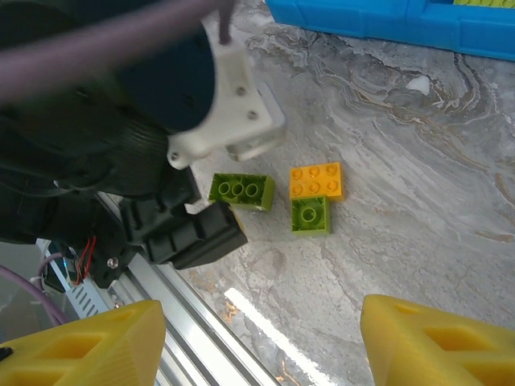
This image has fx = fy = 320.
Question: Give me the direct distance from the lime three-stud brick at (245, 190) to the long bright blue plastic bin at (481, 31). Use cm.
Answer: ~23.0 centimetres.

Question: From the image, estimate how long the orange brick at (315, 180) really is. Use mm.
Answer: ~49 millimetres.

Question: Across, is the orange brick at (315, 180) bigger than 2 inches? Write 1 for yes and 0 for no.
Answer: 0

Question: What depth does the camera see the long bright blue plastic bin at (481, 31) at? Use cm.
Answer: ~23.7 centimetres.

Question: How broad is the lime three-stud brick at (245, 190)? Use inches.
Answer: ~1.3 inches.

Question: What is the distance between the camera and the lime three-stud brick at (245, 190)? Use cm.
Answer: ~30.9 centimetres.

